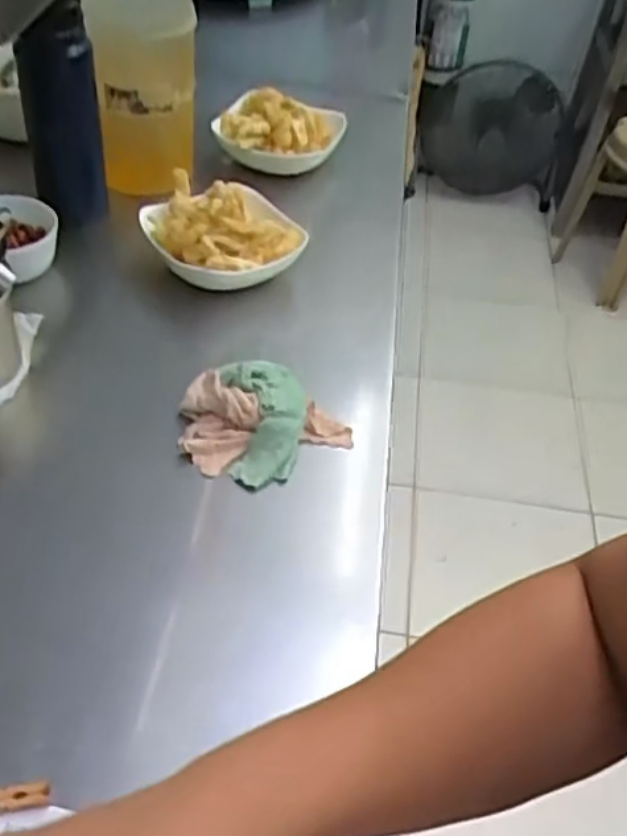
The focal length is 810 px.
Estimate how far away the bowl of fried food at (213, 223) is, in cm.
83.2
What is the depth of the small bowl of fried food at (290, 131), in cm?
98.6
